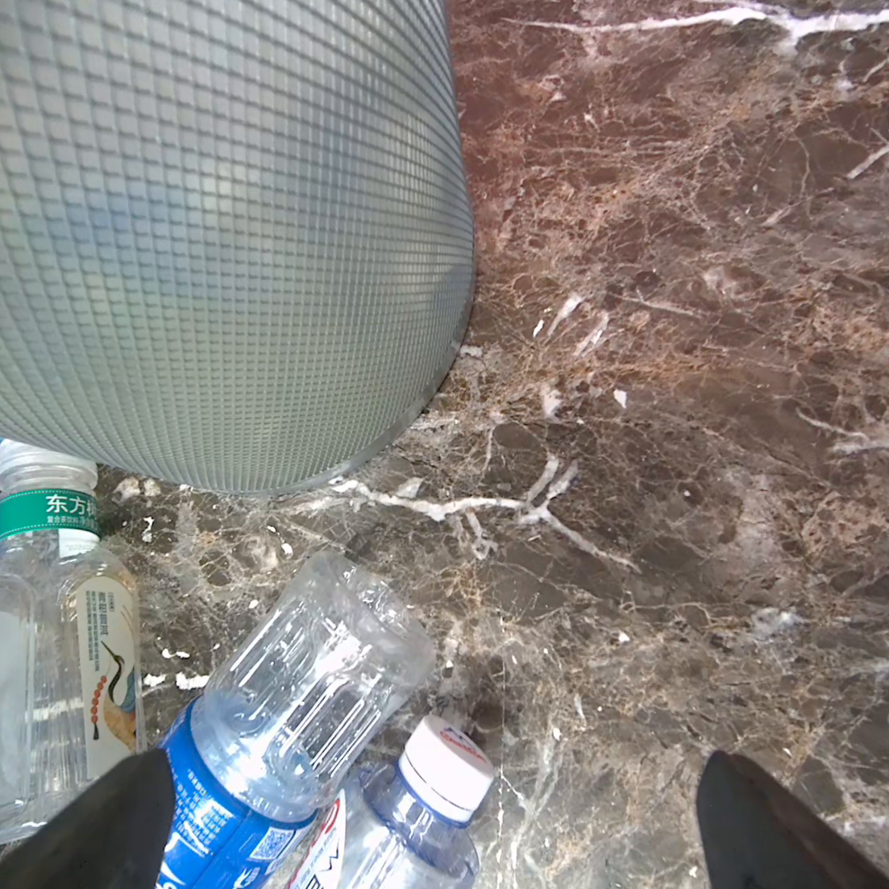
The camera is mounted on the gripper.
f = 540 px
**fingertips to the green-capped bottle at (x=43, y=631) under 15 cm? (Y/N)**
N

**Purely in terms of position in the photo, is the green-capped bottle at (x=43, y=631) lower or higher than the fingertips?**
higher

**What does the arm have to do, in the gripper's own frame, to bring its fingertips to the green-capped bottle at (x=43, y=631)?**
15.6 cm to the left; 6.5 cm down; 11.0 cm forward

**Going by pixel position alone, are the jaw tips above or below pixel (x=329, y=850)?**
above

